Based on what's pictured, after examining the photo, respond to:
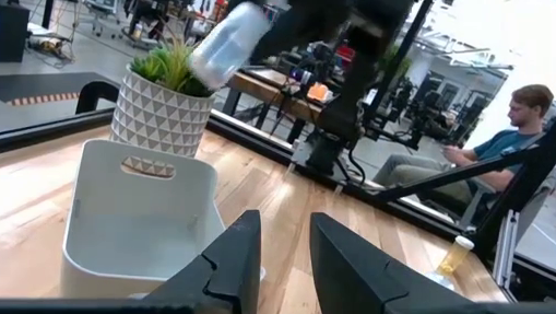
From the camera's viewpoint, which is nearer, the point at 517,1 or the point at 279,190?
the point at 279,190

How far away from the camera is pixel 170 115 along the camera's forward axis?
1.532 feet

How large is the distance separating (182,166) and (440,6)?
4383 millimetres

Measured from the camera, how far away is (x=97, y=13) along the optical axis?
418.3cm

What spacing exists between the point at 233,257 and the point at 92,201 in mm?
349

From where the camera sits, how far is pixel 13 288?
0.818 ft

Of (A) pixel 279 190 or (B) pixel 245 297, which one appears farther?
(A) pixel 279 190

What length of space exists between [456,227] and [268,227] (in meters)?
0.482

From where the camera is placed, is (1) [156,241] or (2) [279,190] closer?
(1) [156,241]

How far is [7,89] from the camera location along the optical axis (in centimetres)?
242.6

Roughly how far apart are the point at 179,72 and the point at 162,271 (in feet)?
0.867

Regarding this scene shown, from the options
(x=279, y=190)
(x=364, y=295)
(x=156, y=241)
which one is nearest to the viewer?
(x=364, y=295)

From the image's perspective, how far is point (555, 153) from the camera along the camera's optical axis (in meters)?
0.695

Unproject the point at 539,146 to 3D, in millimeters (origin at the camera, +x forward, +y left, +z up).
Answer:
(700, -496, 20)

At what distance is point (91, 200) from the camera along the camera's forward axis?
36.4 cm

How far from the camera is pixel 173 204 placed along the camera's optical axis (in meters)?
0.402

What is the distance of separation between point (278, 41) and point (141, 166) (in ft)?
0.713

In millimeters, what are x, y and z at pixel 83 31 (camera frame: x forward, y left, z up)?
(4349, 2459, 1587)

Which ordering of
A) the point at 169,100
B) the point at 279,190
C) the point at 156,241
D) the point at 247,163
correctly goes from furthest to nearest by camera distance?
the point at 247,163 > the point at 279,190 > the point at 169,100 > the point at 156,241

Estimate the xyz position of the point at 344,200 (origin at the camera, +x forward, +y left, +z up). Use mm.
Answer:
(718, -132, -88)

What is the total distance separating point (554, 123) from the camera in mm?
696

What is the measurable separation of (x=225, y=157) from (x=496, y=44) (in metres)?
4.302

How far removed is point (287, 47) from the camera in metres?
0.306
